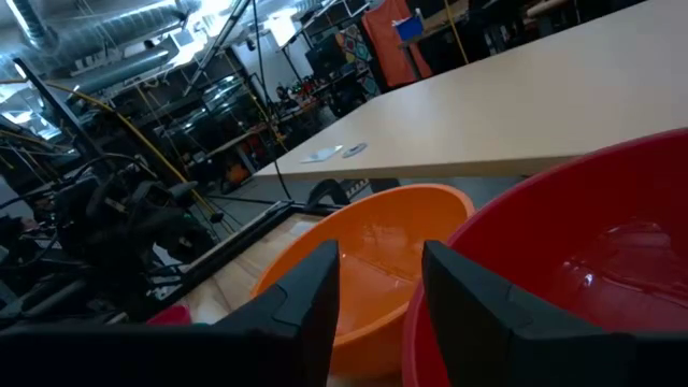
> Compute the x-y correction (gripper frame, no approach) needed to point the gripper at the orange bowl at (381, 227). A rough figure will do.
3 centimeters to the right, then 12 centimeters down.
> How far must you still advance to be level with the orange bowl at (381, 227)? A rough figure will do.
27 centimeters.
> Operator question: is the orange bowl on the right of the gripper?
Yes.
